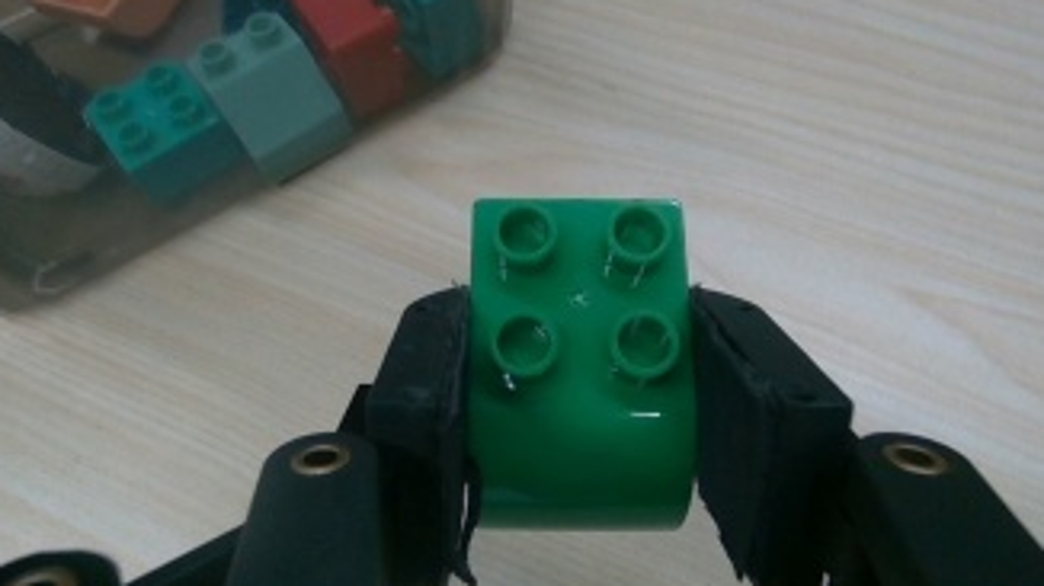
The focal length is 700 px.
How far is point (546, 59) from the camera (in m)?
0.245
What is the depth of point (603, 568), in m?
0.171
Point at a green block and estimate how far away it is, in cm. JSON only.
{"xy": [581, 424], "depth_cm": 9.3}
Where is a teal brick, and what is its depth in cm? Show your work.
Position in the image: (257, 72)
Endpoints: (231, 123), (316, 66)
Size in the image = √((316 − 231)² + (123 − 66)²) = 102 px
Actual size ≈ 2.8 cm
Distance = focal length × actual size ÷ size in the image = 700 × 2.8 ÷ 102 = 19.2 cm
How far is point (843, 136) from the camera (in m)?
0.226
